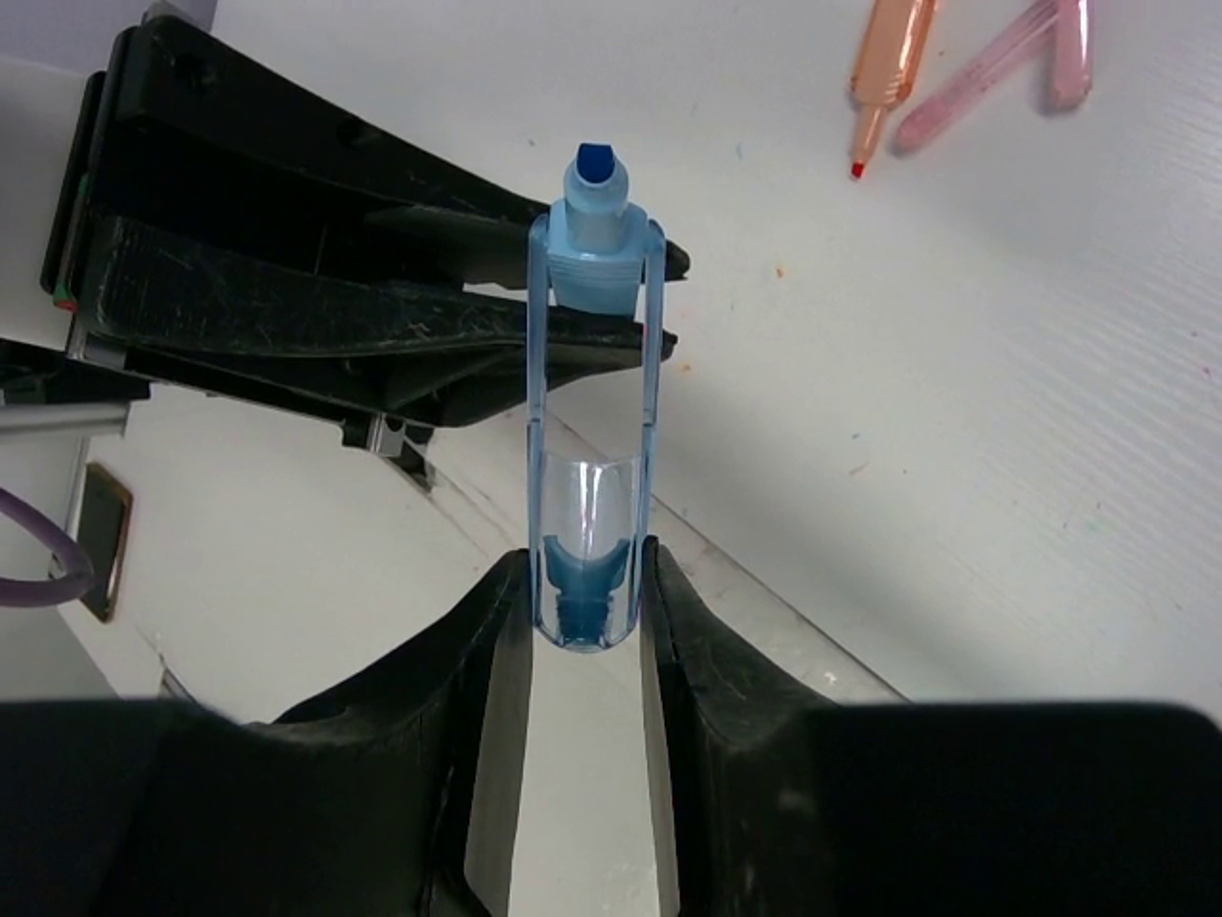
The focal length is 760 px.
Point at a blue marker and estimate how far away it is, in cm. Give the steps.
Position in the image: (596, 243)
Edges: (581, 650), (601, 146)
Size in the image = sqrt((601 - 581)^2 + (650 - 146)^2) = 504 px
Physical size ≈ 9.2 cm
Distance = focal length * physical size / size in the image = 760 * 9.2 / 504 = 13.9 cm
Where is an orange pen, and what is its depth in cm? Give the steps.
Position in the image: (892, 46)
Edges: (851, 76), (910, 94)
Size in the image = sqrt((910 - 851)^2 + (94 - 76)^2) = 62 px
Physical size ≈ 2.7 cm
Distance = focal length * physical size / size in the image = 760 * 2.7 / 62 = 33.1 cm
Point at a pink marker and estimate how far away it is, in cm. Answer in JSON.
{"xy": [1020, 42], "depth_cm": 31.2}
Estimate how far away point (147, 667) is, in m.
0.76
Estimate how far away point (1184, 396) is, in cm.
30.1
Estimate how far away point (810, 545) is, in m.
0.39
